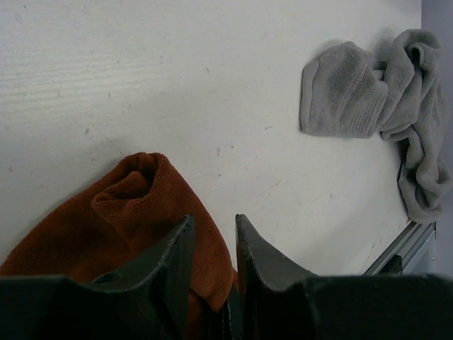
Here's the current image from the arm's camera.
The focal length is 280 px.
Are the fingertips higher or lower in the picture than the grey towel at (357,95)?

lower

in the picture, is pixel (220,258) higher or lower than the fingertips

lower

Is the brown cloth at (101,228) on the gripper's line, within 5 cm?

no

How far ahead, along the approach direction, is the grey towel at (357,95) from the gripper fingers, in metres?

0.188 m

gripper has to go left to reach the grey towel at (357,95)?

no

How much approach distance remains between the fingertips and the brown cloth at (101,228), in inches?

0.4 in

